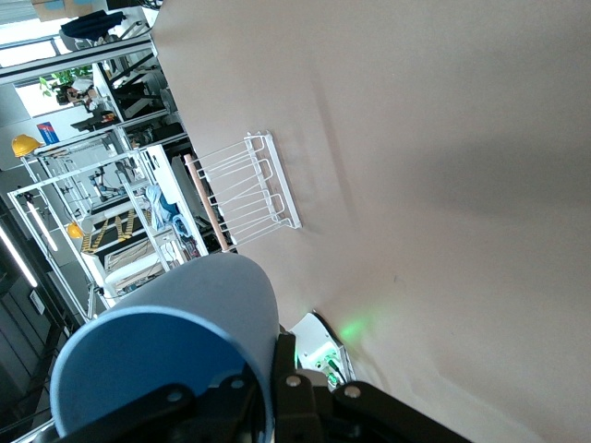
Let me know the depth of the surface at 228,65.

~83.3 cm.

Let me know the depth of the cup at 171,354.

~17.9 cm.

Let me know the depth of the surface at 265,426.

~12.4 cm.

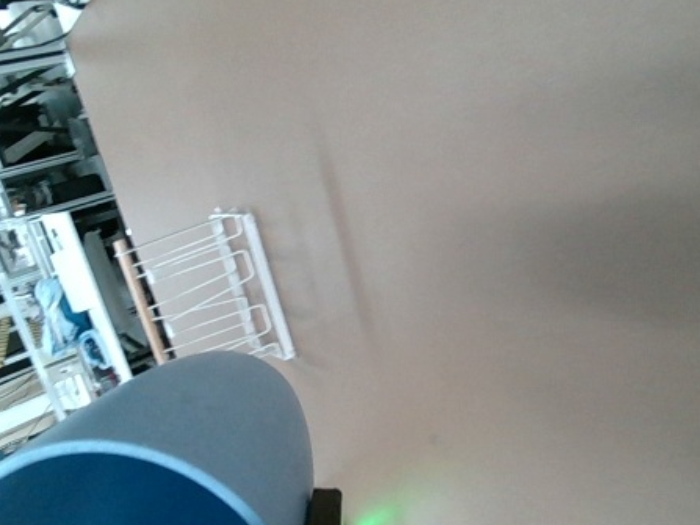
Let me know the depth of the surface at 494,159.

~47.4 cm.

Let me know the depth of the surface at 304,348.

~90.1 cm.

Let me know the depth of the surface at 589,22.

~37.7 cm.

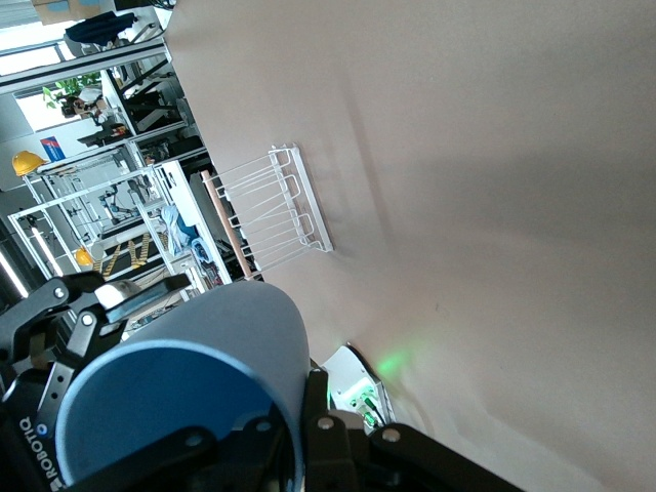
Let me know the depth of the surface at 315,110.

~66.6 cm.

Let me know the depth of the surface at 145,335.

~12.0 cm.

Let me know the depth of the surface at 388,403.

~98.4 cm.

